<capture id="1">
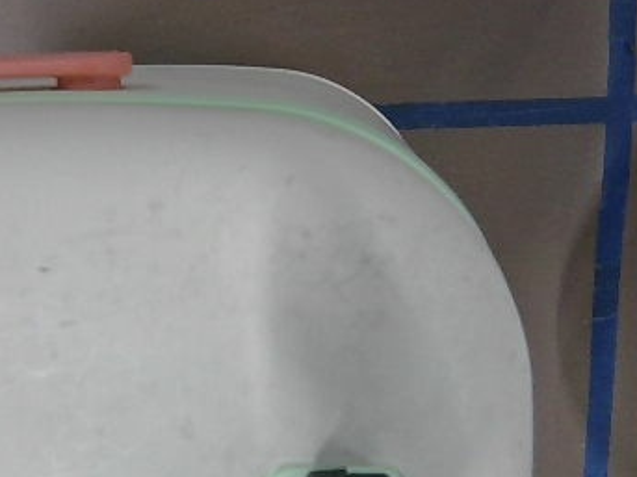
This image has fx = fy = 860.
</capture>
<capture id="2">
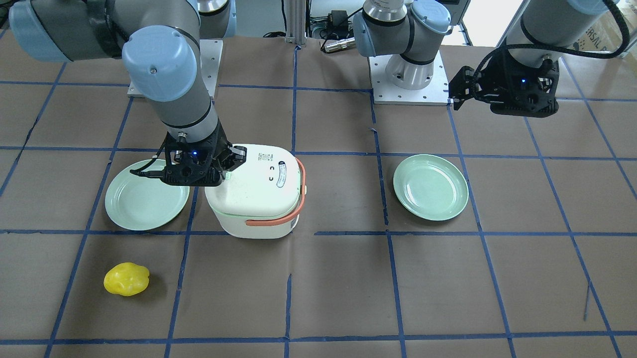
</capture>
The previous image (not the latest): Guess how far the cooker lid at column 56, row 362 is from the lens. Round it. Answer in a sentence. The cooker lid at column 56, row 362 sits 6 inches from the camera.
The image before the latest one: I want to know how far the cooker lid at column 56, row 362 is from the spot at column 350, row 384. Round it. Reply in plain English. Straight-line distance, the cooker lid at column 56, row 362 to the spot at column 350, row 384: 2 inches.
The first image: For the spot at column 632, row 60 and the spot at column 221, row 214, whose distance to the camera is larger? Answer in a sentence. Seen from the camera, of the spot at column 632, row 60 and the spot at column 221, row 214 the further one is the spot at column 632, row 60.
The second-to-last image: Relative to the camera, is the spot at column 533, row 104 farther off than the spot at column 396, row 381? yes
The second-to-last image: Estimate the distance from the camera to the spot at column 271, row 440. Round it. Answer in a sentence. Looking through the camera, the spot at column 271, row 440 is about 6 inches away.
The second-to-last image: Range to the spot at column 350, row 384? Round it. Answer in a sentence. From the lens, the spot at column 350, row 384 is about 6 inches away.
